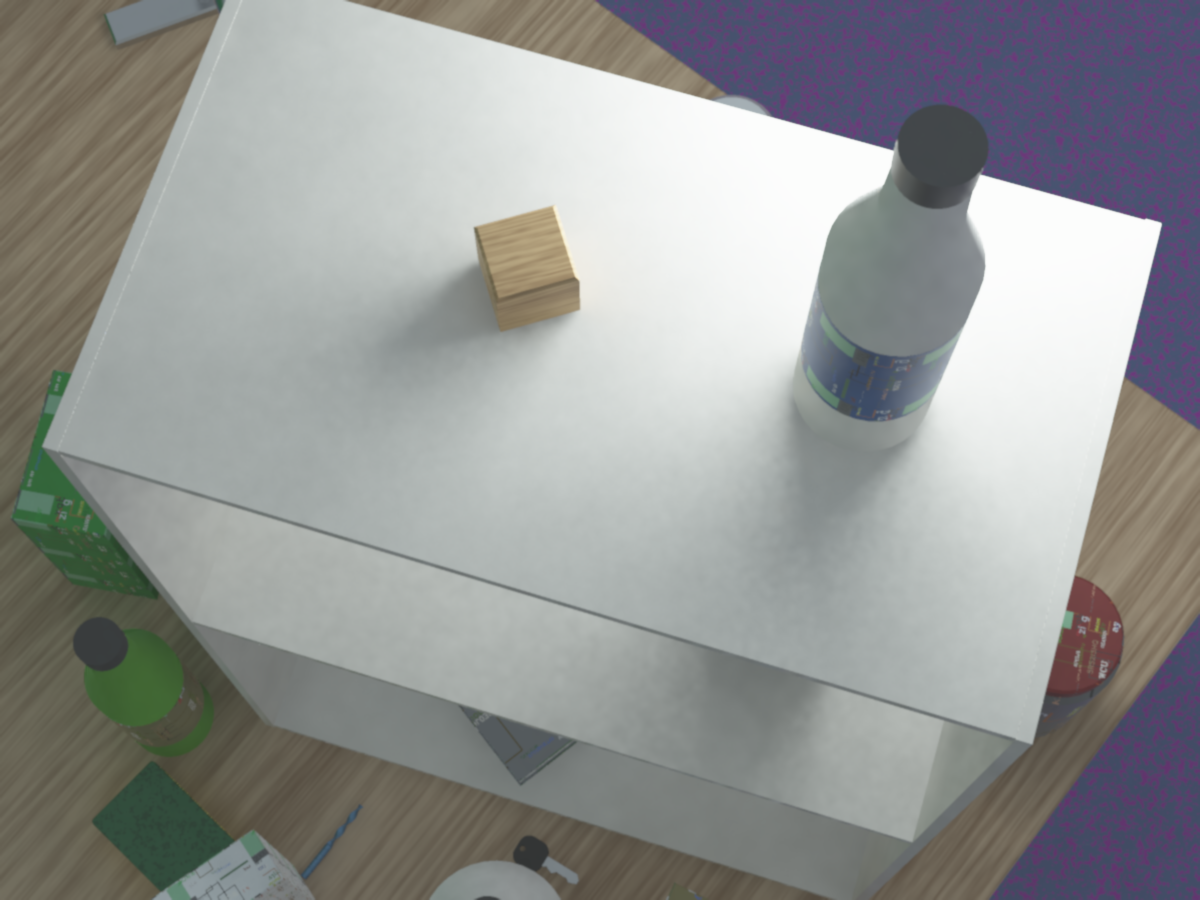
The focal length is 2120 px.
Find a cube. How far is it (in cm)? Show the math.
Location: (528, 268)
Edge pixels: (514, 216), (542, 319)
Apparent size = sqrt((542 - 514)**2 + (319 - 216)**2) = 107 px
True size ~ 4.7 cm
Depth = focal length * true size / apparent size = 2120 * 4.7 / 107 = 93.1 cm
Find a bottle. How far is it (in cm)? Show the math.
Location: (895, 288)
Edge pixels: (824, 246), (972, 308)
Apparent size = sqrt((972 - 824)**2 + (308 - 246)**2) = 160 px
True size ~ 5.8 cm
Depth = focal length * true size / apparent size = 2120 * 5.8 / 160 = 76.8 cm
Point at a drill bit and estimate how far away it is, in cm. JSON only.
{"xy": [329, 844], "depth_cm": 147.3}
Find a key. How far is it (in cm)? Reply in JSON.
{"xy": [540, 858], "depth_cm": 147.0}
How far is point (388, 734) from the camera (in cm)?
149.4
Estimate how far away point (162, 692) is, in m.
1.362
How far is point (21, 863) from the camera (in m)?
1.473
